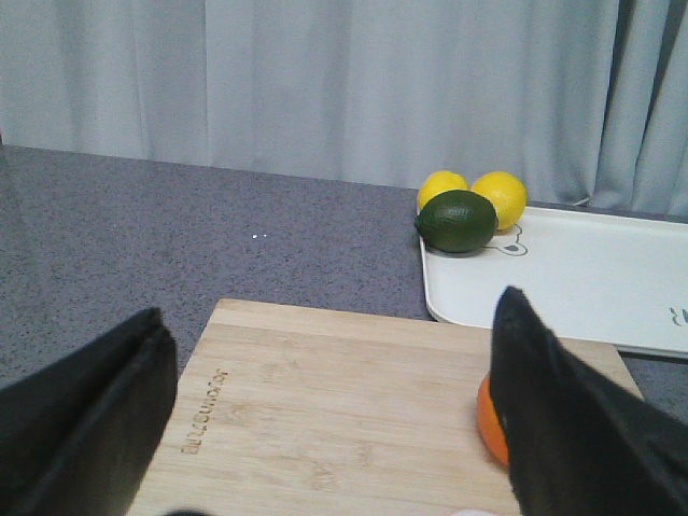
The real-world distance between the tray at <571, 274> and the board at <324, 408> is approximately 33 cm.
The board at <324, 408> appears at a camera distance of 35 cm.
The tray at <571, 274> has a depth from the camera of 56 cm.
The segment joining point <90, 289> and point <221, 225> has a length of 16 cm.
